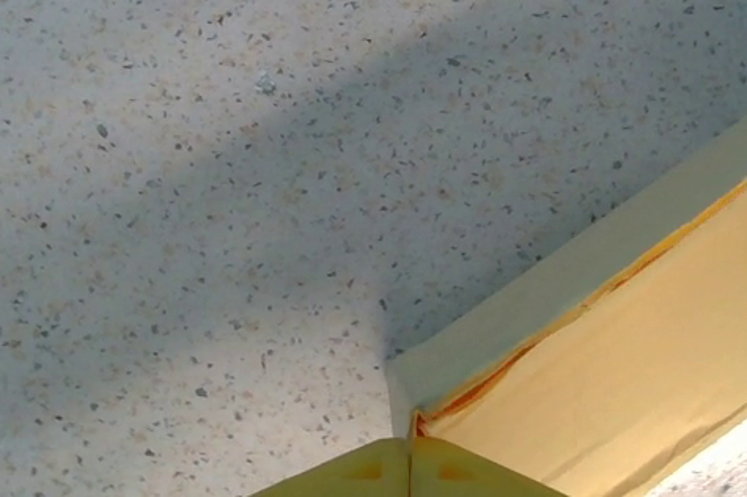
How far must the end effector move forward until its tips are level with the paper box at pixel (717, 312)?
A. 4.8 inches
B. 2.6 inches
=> A
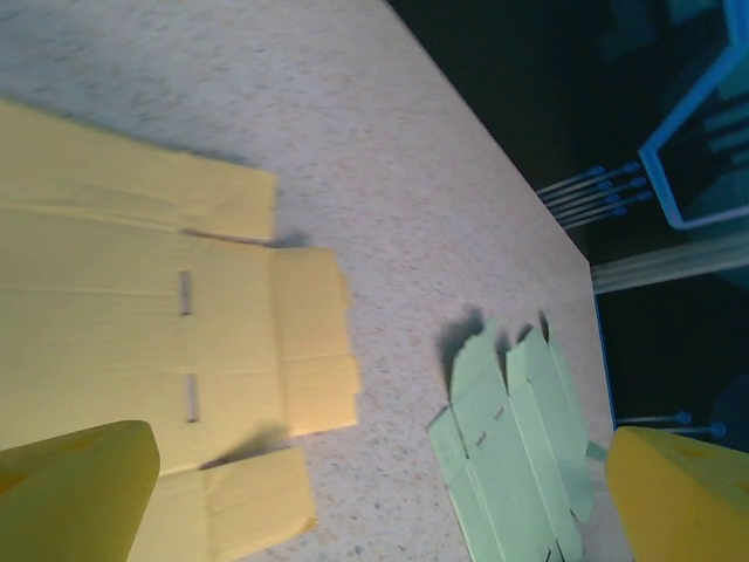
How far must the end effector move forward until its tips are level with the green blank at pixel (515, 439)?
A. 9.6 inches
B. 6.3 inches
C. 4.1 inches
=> A
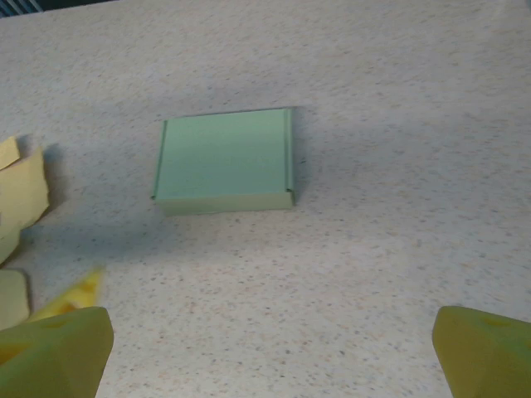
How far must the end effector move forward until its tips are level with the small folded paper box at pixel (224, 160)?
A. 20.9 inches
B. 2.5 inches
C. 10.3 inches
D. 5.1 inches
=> C
